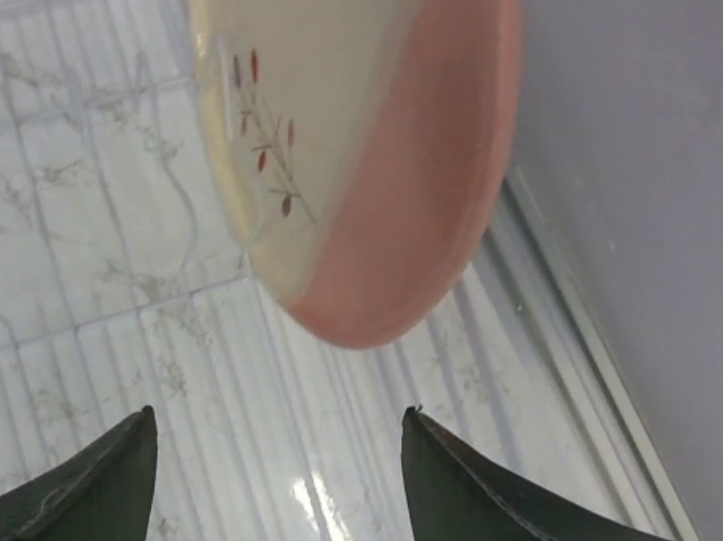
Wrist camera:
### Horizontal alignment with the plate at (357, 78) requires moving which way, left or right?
Right.

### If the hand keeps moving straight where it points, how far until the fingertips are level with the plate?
115 mm.

